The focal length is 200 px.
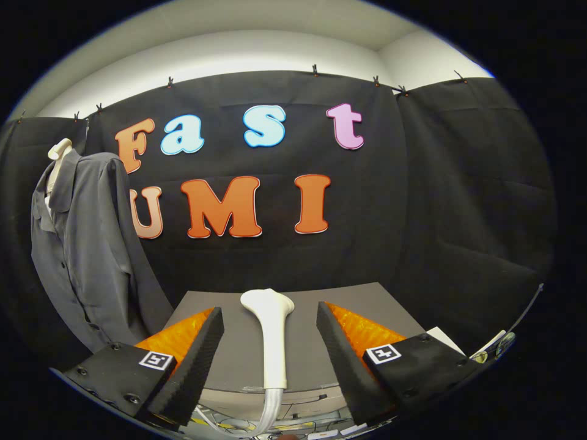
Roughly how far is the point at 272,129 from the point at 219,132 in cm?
25.0

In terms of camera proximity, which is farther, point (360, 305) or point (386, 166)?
point (386, 166)

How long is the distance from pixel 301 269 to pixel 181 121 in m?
1.078

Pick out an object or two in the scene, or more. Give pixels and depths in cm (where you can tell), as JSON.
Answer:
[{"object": "grey table", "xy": [361, 302], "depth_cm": 42.6}, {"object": "dark grey button-up shirt", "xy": [85, 244]}]

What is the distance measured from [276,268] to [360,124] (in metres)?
0.975

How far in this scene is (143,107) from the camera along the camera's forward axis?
0.645 meters

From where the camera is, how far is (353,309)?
0.402 meters

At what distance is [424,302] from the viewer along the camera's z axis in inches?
33.44

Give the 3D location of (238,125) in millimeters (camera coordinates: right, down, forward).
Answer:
(-243, -510, 795)

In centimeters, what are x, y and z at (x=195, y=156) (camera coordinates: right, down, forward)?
(-44.4, -34.7, 79.1)

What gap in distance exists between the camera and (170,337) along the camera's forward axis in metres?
0.076

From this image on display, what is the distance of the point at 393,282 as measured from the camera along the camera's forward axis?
111.2cm

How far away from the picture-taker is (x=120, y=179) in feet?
0.812

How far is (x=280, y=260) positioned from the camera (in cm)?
99.3

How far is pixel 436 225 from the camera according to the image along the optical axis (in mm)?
819

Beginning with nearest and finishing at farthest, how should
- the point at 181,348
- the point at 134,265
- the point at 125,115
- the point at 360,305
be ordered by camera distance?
the point at 181,348
the point at 134,265
the point at 360,305
the point at 125,115

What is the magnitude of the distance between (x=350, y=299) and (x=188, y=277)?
86.1 centimetres

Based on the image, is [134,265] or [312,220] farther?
[312,220]
